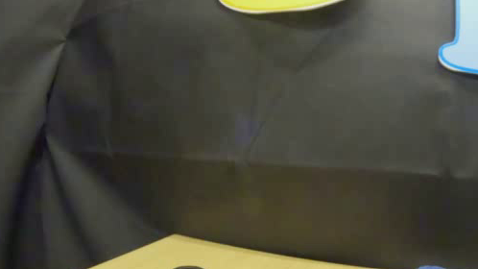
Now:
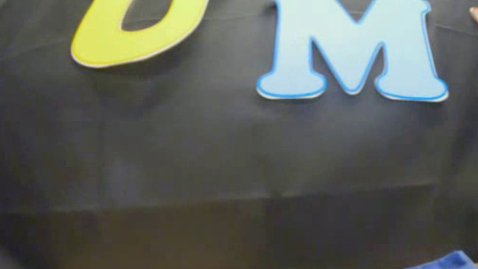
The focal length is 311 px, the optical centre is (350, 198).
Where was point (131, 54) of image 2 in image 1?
[292, 2]
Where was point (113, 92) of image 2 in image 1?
[268, 42]
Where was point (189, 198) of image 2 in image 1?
[352, 164]
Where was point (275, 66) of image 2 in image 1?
[458, 37]
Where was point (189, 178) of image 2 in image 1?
[355, 143]
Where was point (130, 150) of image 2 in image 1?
[287, 105]
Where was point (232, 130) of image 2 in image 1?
[410, 98]
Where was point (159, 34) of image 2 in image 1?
out of view
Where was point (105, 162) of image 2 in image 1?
[254, 115]
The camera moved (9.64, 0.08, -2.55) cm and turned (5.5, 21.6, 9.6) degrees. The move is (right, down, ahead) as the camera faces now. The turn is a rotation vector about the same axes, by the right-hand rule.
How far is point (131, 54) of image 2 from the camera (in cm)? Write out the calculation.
Same point in image 1: (292, 2)
Lens distortion: too large to triangulate
Depth by eye ≈ 43.0 cm
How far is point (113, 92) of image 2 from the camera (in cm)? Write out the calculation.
Same point in image 1: (268, 42)
Lens distortion: too large to triangulate
Depth by eye ≈ 44.3 cm
